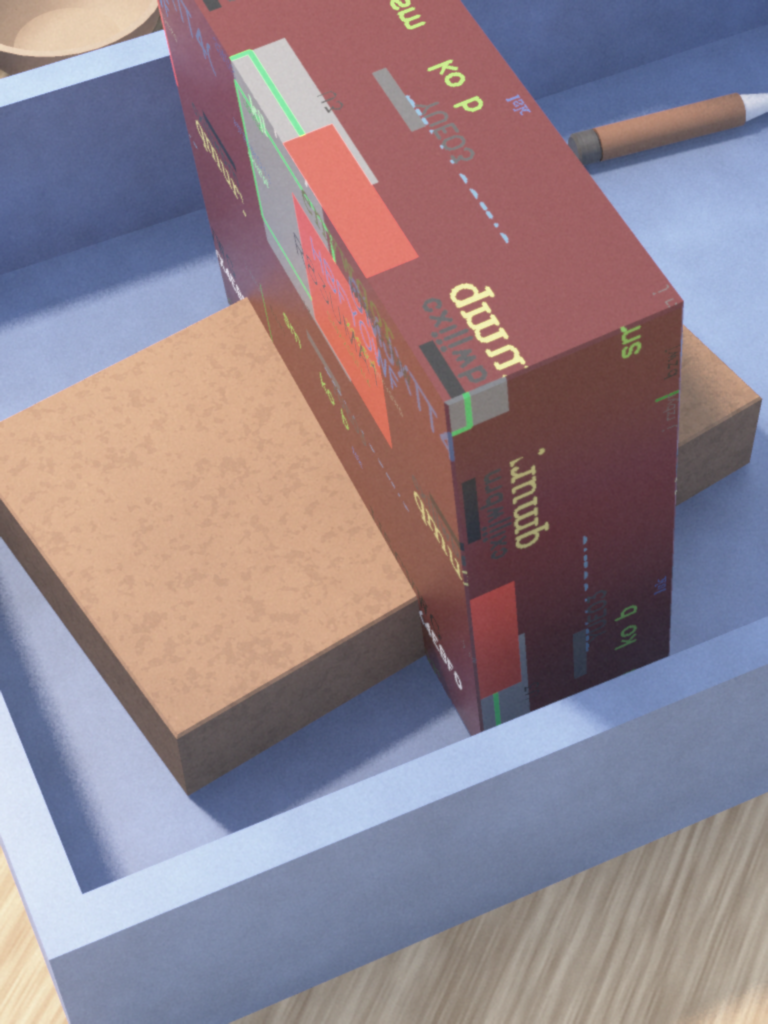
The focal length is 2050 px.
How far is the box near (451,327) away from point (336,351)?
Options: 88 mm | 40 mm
88 mm

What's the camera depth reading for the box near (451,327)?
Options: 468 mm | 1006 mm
468 mm

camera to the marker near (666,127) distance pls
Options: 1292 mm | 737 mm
737 mm

